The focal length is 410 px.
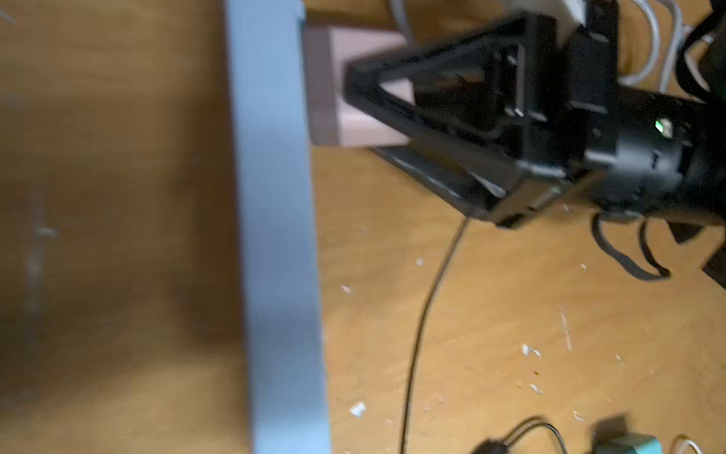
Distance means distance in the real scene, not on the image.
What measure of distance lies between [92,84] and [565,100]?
18.6 cm

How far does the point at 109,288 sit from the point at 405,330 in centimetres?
13.0

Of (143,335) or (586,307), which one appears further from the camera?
(586,307)

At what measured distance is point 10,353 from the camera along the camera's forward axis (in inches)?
6.44

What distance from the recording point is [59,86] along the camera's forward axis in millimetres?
191

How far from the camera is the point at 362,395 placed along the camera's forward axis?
0.662 feet

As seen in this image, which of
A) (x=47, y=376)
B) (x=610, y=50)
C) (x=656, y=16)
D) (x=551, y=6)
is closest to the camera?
(x=610, y=50)

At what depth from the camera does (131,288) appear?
18.1cm

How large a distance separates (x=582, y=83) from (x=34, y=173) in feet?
0.666

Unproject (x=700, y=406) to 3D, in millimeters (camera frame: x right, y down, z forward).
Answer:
(305, 151, 307)

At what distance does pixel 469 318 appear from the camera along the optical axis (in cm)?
23.6

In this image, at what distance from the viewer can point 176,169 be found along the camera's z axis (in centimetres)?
19.9

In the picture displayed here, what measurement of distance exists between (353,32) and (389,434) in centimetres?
17.8

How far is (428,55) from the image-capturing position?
0.176m

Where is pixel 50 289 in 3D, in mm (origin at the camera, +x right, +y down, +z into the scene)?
(-111, 23, 172)

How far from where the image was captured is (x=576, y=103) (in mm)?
141

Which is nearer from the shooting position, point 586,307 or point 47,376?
point 47,376

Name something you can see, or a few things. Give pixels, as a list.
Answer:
- thin black cable (415, 359)
